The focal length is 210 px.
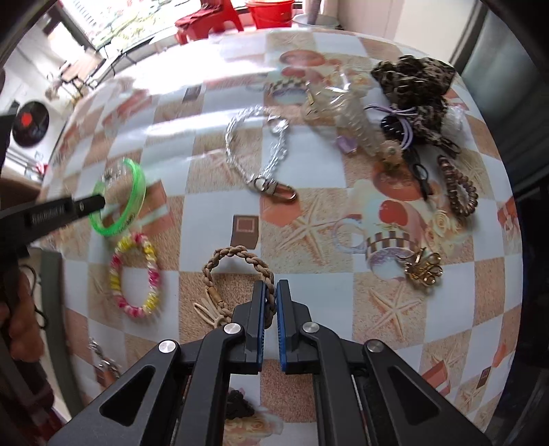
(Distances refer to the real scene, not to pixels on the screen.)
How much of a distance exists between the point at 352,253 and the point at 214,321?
0.366 feet

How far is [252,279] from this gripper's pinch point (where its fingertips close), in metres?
0.023

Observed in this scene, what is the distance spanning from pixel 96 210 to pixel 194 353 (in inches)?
7.09

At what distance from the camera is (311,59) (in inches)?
7.04

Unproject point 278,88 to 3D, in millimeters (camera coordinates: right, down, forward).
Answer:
(9, -148, 177)

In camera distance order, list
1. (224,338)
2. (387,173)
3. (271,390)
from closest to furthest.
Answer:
(224,338), (271,390), (387,173)

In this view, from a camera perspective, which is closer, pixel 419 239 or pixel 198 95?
pixel 419 239

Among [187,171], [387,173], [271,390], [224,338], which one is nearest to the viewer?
[224,338]

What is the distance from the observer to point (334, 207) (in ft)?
0.493

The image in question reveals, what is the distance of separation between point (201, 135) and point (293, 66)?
0.429 ft

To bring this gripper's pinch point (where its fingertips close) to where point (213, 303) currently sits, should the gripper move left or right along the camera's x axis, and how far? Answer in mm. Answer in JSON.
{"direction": "left", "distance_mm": 42}

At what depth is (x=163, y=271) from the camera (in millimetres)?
156

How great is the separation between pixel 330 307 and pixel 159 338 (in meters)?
0.141

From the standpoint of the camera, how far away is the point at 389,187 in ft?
0.485

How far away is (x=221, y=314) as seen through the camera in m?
0.141

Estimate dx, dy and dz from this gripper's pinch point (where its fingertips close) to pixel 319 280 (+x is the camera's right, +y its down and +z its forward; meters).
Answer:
(0.034, -0.004, 0.012)

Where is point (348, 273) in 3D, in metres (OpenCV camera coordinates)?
(0.056, 0.028, 0.140)

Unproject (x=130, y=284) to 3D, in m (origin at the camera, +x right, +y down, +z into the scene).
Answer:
(-0.125, 0.046, 0.158)

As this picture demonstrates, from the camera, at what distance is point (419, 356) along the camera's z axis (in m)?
0.118

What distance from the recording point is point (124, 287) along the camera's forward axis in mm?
158

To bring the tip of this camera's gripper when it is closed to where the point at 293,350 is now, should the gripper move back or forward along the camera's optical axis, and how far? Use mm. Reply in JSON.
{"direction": "back", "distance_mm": 58}

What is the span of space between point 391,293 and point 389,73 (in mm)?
199

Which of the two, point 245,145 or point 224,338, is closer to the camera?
point 224,338

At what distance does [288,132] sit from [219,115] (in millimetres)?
73

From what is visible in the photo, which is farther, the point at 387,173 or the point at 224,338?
the point at 387,173

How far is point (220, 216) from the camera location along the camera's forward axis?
6.27 inches

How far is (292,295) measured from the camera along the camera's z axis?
0.142m
